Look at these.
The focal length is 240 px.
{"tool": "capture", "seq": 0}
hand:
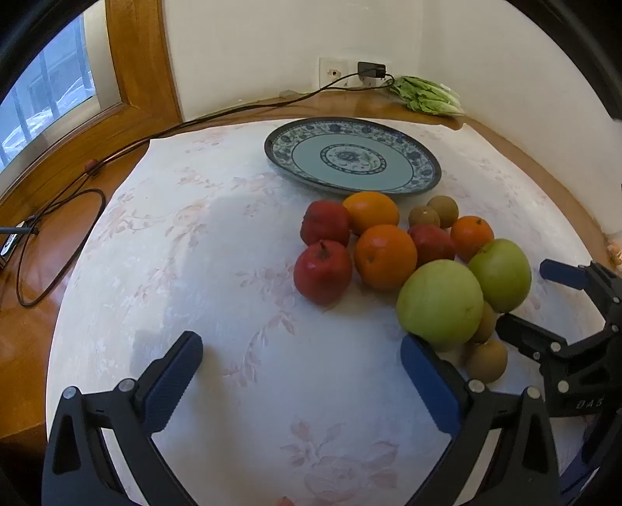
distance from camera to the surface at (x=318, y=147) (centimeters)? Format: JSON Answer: {"answer_cm": 23.1}
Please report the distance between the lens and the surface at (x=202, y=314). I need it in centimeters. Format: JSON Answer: {"answer_cm": 12.3}
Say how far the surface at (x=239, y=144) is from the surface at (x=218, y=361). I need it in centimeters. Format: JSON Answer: {"answer_cm": 24.8}
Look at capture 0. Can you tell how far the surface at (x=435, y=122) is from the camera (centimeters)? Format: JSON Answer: {"answer_cm": 37.8}
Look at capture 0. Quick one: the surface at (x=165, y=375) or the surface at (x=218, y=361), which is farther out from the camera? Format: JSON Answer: {"answer": "surface at (x=218, y=361)"}
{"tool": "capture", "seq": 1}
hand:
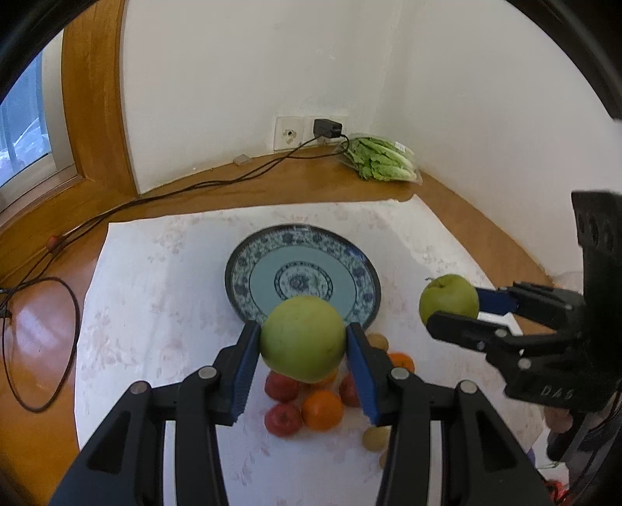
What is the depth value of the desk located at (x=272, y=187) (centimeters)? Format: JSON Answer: {"answer_cm": 43.2}
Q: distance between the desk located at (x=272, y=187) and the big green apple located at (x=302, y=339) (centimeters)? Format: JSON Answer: {"answer_cm": 38.1}
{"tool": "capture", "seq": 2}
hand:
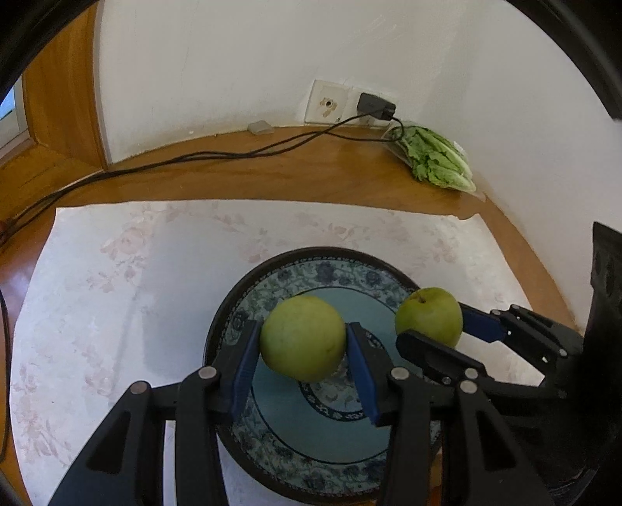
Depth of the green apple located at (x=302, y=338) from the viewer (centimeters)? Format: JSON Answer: {"answer_cm": 10.3}
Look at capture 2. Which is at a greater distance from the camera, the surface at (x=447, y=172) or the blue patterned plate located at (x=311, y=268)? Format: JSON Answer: {"answer": "surface at (x=447, y=172)"}
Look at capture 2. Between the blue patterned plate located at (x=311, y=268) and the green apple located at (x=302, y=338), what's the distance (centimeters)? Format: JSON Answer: {"answer_cm": 7.8}
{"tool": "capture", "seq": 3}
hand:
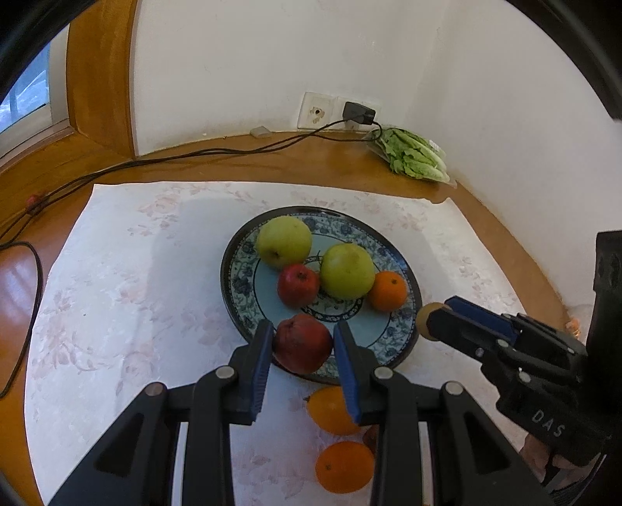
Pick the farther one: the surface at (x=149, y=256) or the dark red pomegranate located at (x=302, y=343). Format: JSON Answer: {"answer": "surface at (x=149, y=256)"}
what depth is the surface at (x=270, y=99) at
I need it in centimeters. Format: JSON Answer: {"answer_cm": 37.2}
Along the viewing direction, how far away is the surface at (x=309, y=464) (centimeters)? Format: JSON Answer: {"answer_cm": 11.5}
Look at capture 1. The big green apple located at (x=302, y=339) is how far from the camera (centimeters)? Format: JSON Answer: {"answer_cm": 10.2}
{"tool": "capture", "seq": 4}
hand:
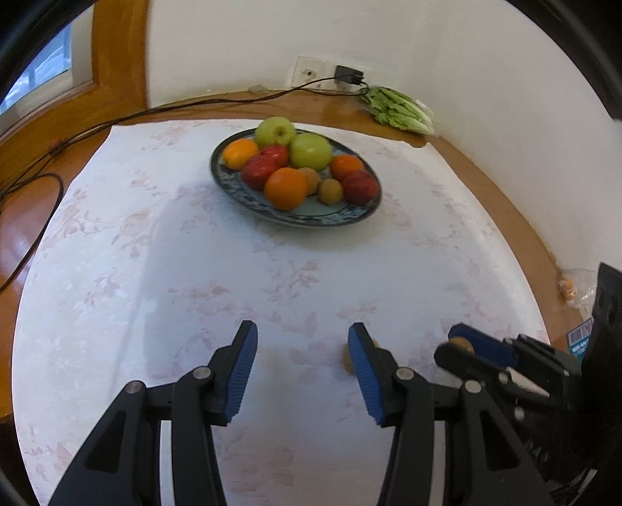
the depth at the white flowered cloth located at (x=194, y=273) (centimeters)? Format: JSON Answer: {"answer_cm": 15.6}
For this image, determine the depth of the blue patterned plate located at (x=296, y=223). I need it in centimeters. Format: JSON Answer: {"answer_cm": 17.8}
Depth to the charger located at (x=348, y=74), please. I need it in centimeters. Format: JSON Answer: {"answer_cm": 44.0}
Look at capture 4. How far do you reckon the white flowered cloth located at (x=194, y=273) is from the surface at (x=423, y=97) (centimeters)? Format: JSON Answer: {"answer_cm": 82.8}
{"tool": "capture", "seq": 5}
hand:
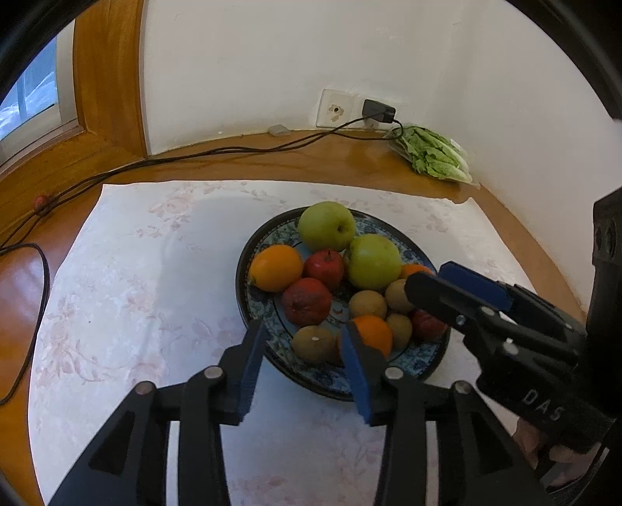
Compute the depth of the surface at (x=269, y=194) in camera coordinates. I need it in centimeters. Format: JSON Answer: {"answer_cm": 26.5}
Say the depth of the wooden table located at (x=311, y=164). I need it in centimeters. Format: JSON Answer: {"answer_cm": 33.8}
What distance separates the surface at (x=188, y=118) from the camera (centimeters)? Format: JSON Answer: {"answer_cm": 29.2}
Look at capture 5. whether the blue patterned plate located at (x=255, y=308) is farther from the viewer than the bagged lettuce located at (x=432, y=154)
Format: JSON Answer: {"answer": false}
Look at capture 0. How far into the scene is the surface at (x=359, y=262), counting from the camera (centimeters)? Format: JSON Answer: {"answer_cm": 11.9}
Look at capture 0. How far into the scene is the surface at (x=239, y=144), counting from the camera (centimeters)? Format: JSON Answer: {"answer_cm": 25.6}
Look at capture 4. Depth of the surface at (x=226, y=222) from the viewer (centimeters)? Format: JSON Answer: {"answer_cm": 18.7}
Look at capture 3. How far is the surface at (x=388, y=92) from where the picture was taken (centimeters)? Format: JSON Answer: {"answer_cm": 50.9}
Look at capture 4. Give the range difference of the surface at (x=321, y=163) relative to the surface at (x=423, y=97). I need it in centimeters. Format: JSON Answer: {"answer_cm": -34.6}
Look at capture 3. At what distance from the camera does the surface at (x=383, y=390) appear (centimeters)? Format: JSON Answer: {"answer_cm": 7.1}
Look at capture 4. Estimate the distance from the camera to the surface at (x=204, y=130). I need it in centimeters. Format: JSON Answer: {"answer_cm": 27.3}
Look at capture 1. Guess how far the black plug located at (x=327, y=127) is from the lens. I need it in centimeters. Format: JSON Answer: {"answer_cm": 52.3}
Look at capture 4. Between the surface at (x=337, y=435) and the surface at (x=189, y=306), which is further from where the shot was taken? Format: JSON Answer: {"answer": "surface at (x=189, y=306)"}
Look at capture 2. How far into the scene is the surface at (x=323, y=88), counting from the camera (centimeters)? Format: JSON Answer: {"answer_cm": 33.6}
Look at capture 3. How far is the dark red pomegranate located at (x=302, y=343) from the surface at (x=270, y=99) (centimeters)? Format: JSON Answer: {"answer_cm": 44.5}
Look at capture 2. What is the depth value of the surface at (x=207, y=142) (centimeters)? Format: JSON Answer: {"answer_cm": 28.8}
